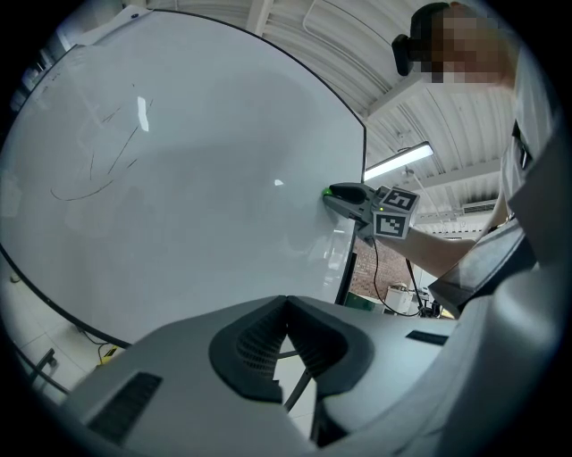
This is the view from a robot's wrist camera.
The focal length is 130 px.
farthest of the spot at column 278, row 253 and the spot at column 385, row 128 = The spot at column 385, row 128.
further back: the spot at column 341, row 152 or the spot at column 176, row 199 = The spot at column 341, row 152.
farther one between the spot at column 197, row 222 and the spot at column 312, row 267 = The spot at column 312, row 267.
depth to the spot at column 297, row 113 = 30 cm.
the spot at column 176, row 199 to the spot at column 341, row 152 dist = 47 cm.
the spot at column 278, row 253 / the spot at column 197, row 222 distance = 17 cm.
